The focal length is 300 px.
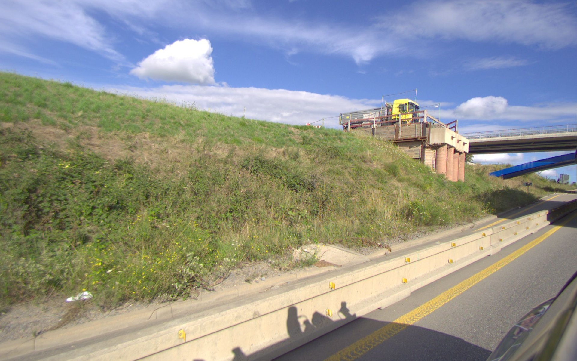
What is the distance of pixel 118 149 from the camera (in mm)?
11265

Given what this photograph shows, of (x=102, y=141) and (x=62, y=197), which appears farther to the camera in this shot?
(x=102, y=141)

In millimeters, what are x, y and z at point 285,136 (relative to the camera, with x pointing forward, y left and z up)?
(19827, -74, 2578)

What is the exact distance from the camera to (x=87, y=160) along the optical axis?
8.33 meters

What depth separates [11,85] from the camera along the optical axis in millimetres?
12420

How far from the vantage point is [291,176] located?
40.7 feet

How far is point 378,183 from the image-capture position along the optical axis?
1657 cm

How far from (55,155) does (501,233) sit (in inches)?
443

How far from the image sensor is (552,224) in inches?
398

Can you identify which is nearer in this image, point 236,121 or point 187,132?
point 187,132

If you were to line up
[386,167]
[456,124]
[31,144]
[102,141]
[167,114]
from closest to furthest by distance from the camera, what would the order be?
[31,144], [102,141], [167,114], [386,167], [456,124]

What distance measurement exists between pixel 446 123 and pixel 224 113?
21691 mm

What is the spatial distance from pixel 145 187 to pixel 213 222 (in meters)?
2.45

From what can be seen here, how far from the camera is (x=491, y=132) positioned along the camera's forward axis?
45820mm

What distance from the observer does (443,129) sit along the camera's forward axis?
80.3ft

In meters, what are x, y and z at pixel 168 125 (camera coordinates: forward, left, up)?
(15.13, 5.90, 2.52)

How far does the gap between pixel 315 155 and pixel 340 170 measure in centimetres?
195

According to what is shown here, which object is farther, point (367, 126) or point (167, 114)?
point (367, 126)

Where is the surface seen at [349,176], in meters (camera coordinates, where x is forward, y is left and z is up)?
(15.10, -3.30, 0.05)

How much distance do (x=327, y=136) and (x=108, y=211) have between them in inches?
687

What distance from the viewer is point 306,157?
1737cm

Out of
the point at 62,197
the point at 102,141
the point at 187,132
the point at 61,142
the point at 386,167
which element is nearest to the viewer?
the point at 62,197

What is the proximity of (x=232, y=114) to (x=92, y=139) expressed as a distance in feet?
36.0
